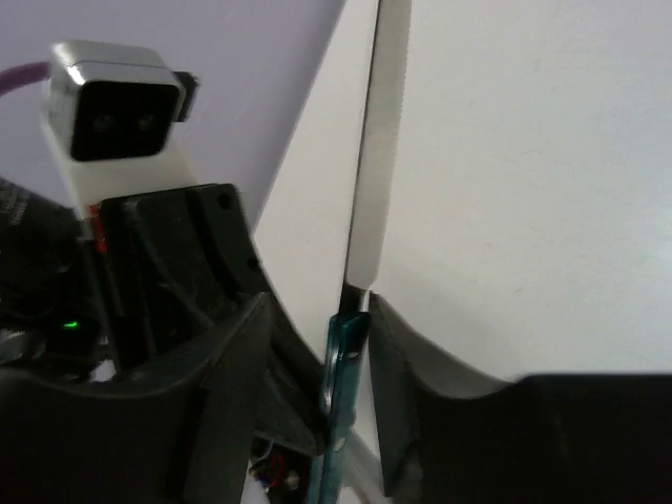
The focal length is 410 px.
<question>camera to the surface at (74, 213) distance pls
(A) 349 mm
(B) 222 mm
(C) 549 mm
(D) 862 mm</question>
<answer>B</answer>
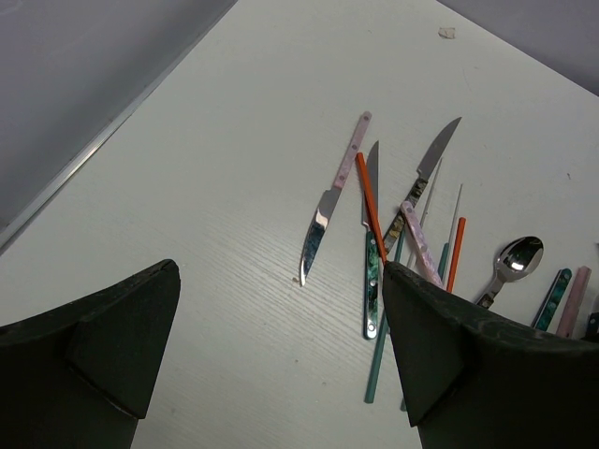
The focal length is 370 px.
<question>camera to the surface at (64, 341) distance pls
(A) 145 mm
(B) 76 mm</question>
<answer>B</answer>
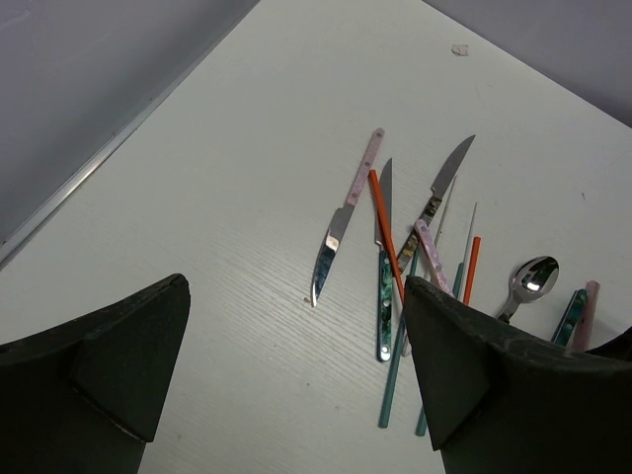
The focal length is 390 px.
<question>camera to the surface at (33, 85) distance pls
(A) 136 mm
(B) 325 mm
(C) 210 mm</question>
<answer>B</answer>
